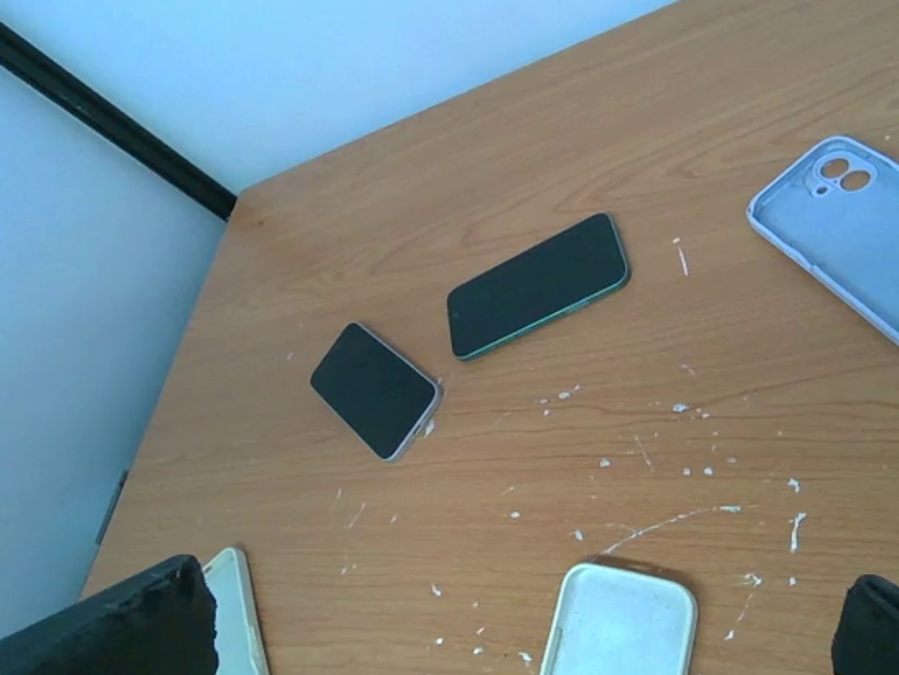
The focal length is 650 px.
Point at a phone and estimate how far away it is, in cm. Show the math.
Position in the image: (576, 268)
Edge pixels: (451, 329), (621, 244)
Size in pixels = sqrt((621 - 451)^2 + (329 - 244)^2) = 190 px
True size ≈ 14.5 cm
Distance = focal length * true size / size in pixels = 650 * 14.5 / 190 = 49.6 cm
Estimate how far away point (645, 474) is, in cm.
37.8
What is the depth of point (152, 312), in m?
0.822
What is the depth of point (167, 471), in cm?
65.9
